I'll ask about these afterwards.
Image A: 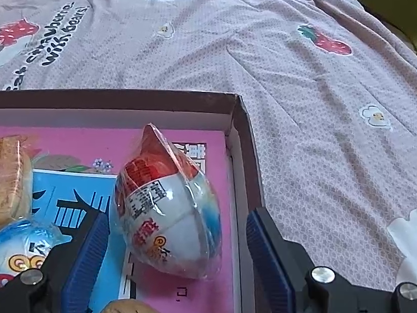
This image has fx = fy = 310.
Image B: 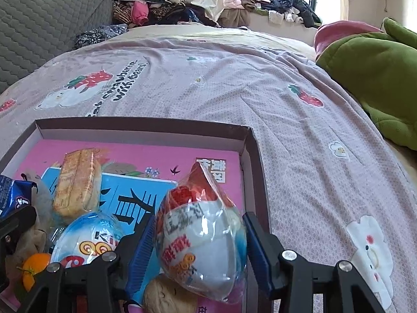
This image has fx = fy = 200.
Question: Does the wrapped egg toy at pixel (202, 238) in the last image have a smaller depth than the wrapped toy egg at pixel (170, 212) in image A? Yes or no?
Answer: Yes.

